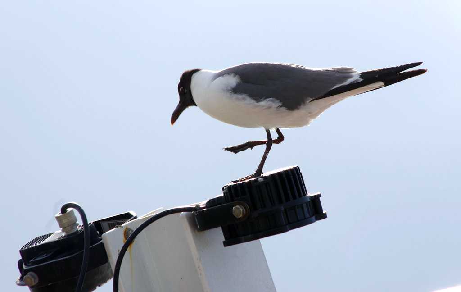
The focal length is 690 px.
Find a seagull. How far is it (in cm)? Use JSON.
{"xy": [276, 95], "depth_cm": 115.0}
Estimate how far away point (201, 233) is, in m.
0.867
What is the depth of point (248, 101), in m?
1.133
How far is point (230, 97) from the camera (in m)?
1.144
